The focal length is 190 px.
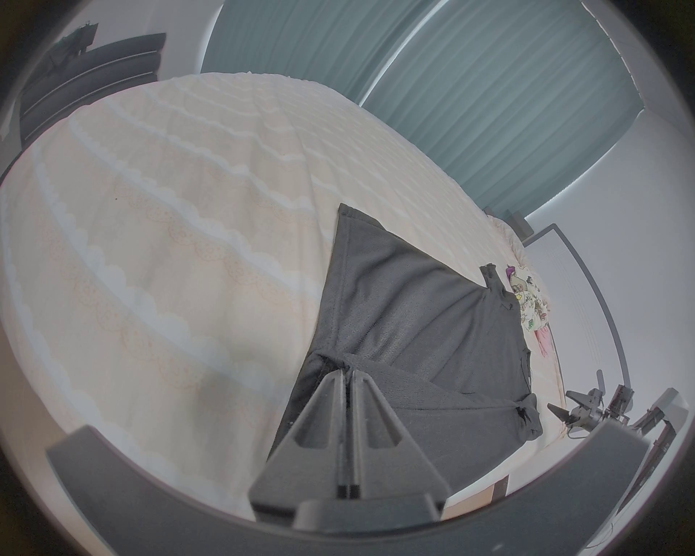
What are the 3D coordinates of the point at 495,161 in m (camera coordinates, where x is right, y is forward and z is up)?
(1.248, 1.158, 0.977)

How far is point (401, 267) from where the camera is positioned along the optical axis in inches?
8.12

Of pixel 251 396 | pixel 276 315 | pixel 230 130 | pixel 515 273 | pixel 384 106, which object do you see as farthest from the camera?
pixel 384 106

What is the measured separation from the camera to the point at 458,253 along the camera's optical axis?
38.6 centimetres

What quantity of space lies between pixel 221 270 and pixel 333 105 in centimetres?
81.0

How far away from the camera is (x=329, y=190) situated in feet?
0.774

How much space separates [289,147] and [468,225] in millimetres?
662

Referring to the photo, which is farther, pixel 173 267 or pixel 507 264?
pixel 507 264

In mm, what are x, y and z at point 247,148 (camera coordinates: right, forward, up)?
(-126, 194, 164)

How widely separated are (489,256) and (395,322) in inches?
25.74

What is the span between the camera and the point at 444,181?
2.725ft

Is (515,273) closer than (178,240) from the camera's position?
No

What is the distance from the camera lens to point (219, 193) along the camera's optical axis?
14.5 cm

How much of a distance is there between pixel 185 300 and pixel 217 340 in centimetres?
3.3

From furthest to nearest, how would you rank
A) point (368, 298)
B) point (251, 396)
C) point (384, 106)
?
point (384, 106) > point (368, 298) > point (251, 396)

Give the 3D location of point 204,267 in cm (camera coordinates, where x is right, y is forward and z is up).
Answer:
(-9.9, 11.3, 0.7)

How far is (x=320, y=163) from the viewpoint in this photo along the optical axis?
261 mm

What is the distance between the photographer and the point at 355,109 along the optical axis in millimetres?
752

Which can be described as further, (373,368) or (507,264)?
(507,264)

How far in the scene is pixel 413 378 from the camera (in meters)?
0.143

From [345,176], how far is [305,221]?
5.83 inches

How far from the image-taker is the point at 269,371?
107 millimetres

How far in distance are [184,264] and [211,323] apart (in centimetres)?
4.7
